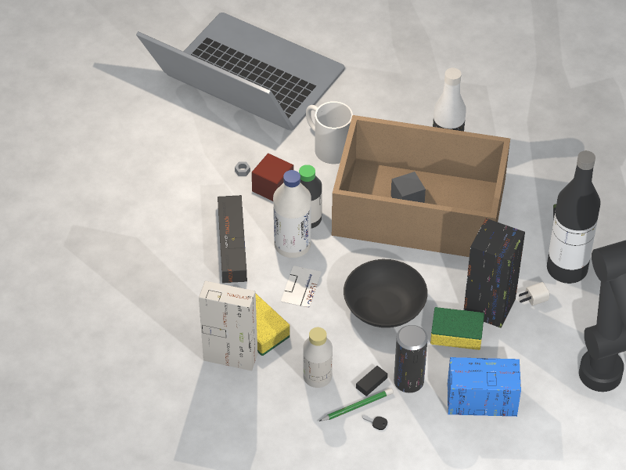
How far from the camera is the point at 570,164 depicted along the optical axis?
3.49 m

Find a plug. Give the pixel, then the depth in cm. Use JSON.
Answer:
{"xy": [536, 294], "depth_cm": 324.9}

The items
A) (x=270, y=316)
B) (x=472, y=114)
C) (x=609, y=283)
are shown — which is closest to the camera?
(x=609, y=283)

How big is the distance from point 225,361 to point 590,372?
0.64m

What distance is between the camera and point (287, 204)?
10.607 feet

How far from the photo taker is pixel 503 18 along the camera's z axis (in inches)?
147.58

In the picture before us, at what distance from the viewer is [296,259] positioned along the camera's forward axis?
333.4cm

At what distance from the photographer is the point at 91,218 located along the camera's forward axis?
11.144 ft

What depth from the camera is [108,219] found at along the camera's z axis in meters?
3.40

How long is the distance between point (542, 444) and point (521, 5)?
3.573 feet

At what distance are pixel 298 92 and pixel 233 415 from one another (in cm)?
77.1

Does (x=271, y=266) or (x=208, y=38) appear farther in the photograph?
(x=208, y=38)

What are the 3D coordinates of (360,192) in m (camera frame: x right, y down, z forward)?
(0.090, -0.081, 3.437)

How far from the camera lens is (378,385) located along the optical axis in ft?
10.34

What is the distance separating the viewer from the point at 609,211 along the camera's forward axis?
11.192 feet

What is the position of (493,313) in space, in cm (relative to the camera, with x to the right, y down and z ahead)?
(32.1, 14.0, 321.3)

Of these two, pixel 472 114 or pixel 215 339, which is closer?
pixel 215 339

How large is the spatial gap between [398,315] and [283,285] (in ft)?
0.72

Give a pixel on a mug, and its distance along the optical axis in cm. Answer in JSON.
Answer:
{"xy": [330, 129], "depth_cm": 341.3}
